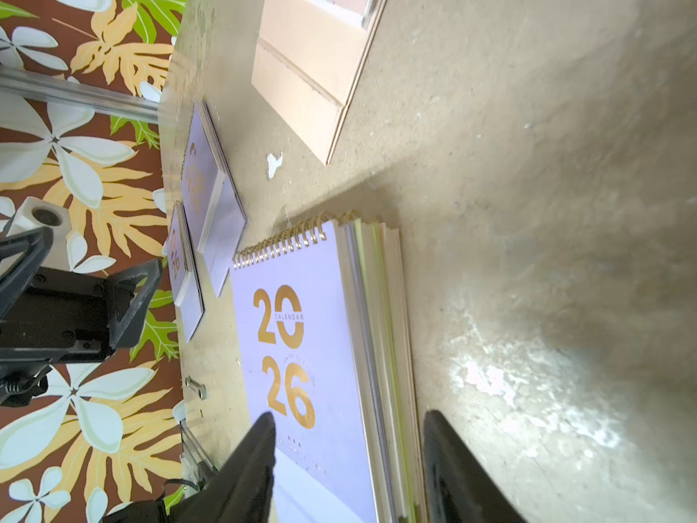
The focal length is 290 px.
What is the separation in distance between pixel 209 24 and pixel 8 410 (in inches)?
28.80

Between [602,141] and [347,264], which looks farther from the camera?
[347,264]

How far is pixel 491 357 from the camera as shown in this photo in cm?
12.7

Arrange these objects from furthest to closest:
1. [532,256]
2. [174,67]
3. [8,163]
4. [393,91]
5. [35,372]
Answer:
[8,163] → [174,67] → [35,372] → [393,91] → [532,256]

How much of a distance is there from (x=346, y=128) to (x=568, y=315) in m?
0.150

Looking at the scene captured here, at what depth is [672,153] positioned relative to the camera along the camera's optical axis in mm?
84

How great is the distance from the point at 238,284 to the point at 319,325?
113 mm

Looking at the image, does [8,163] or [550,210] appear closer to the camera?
[550,210]

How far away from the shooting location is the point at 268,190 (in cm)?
28.0

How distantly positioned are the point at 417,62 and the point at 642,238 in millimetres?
116

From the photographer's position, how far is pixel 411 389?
0.156m

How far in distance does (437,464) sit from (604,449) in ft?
0.222

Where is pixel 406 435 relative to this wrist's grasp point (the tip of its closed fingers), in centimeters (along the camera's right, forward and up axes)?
(2.9, 5.4, -3.2)

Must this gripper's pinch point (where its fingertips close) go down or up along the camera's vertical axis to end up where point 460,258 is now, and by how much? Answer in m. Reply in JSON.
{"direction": "up", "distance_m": 0.052}

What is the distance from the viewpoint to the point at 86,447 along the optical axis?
1.989ft

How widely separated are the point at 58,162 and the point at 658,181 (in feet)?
3.032

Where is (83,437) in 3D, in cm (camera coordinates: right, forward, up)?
(-55.1, 60.6, -34.0)

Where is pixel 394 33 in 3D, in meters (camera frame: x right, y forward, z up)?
(0.024, 0.155, 0.113)

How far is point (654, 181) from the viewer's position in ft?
0.285

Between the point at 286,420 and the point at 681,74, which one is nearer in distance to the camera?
the point at 681,74

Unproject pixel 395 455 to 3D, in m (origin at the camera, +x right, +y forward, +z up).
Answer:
(0.023, 0.141, -0.087)

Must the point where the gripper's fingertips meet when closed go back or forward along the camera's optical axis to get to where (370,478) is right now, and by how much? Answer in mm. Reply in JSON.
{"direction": "forward", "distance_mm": 37}

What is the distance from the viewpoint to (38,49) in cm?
54.8

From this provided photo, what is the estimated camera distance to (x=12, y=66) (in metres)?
0.580

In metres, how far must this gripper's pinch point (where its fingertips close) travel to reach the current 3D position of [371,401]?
0.043

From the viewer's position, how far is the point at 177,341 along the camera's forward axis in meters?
0.737

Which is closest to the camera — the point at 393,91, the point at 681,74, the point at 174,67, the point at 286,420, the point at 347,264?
the point at 681,74
